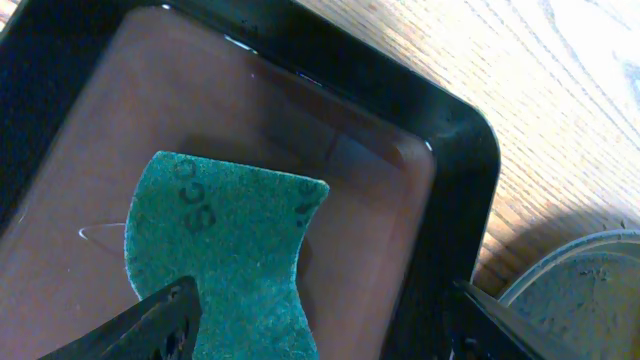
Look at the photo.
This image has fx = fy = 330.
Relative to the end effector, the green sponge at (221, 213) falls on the left.
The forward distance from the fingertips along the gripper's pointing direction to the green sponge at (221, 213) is 3.3cm.
